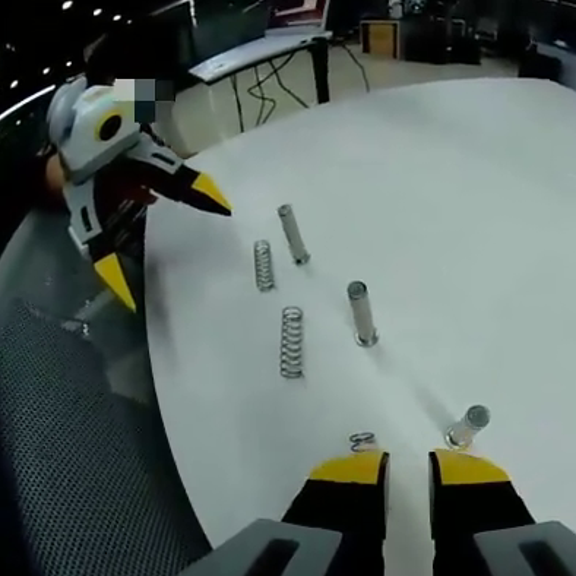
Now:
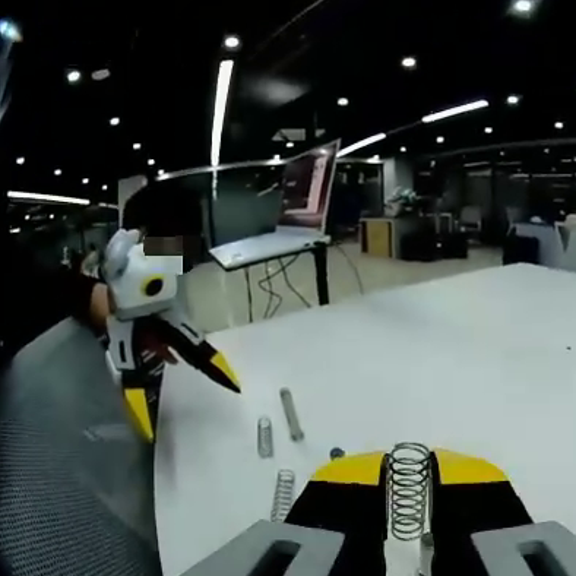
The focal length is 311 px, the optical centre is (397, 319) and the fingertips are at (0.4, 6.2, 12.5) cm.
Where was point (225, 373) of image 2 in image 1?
[212, 197]
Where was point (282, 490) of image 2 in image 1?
[289, 331]
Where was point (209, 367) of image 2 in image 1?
[192, 195]
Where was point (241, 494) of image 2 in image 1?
[245, 344]
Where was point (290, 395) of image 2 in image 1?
[291, 212]
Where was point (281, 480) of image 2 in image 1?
[287, 318]
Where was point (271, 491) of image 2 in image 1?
[276, 335]
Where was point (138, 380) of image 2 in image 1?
[108, 247]
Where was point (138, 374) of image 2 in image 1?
[108, 239]
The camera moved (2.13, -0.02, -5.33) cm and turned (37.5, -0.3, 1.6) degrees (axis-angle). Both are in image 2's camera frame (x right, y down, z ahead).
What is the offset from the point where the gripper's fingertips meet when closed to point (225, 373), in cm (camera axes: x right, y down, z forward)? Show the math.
Match in image 1: (212, 197)
Lens distortion: too large to triangulate
Depth ≈ 29.7 cm
Right of the camera ≈ -18.6 cm
Down from the camera ≈ 5.9 cm
Offset = (right, down, depth) − fingertips = (-18.6, 5.9, 29.7) − (0.4, 6.2, 12.5) = (-19.0, -0.3, 17.2) cm
Between the fingers? no
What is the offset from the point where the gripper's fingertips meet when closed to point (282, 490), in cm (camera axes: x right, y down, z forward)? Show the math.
Match in image 1: (289, 331)
Lens distortion: too large to triangulate
Depth ≈ 23.1 cm
Right of the camera ≈ -10.2 cm
Down from the camera ≈ 15.2 cm
Offset = (right, down, depth) − fingertips = (-10.2, 15.2, 23.1) − (0.4, 6.2, 12.5) = (-10.6, 9.0, 10.6) cm
Between the fingers? no
